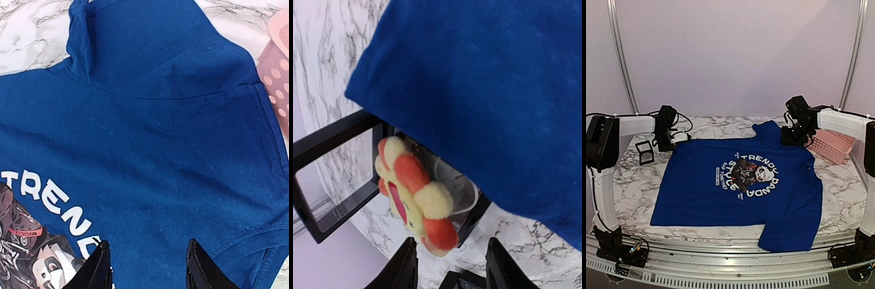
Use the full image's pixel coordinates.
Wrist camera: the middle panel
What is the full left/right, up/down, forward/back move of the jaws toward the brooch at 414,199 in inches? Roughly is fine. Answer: 1 inch left, 1 inch up and 0 inches forward from the fingertips.
